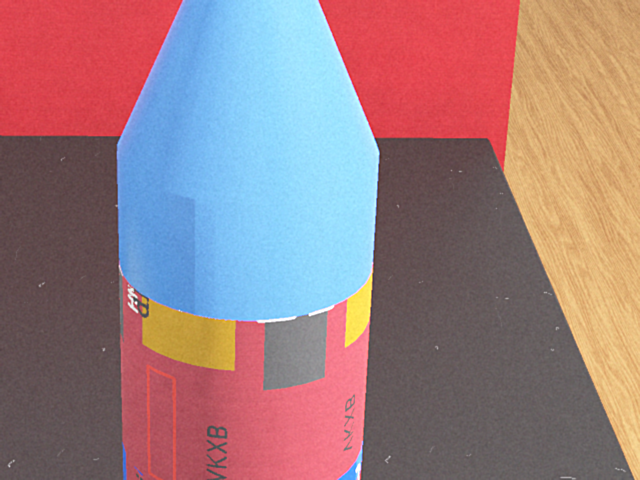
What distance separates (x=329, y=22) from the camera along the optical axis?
929 millimetres

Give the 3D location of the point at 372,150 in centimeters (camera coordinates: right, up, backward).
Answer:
(1.5, 2.6, -46.3)

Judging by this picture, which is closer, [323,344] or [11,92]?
[323,344]

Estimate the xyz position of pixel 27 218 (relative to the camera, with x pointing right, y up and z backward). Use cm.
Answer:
(-15.3, 1.1, -84.7)

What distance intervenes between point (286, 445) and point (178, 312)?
0.05 metres

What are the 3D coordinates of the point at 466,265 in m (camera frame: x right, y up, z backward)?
(0.074, -0.013, -0.817)

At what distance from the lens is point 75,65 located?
92.9cm

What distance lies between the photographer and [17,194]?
34.37 inches

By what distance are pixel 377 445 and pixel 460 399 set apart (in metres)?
0.05

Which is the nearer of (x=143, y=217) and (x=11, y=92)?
(x=143, y=217)

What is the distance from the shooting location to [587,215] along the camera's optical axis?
95.39 inches

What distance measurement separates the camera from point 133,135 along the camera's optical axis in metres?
0.46

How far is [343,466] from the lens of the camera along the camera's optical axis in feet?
1.62

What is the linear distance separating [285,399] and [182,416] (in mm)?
31

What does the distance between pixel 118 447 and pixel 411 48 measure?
1.207 ft

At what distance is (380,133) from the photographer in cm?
96.2

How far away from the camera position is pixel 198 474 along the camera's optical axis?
0.48 metres

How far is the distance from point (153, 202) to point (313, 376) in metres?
0.07

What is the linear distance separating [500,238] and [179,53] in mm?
428

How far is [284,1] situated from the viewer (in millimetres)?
436
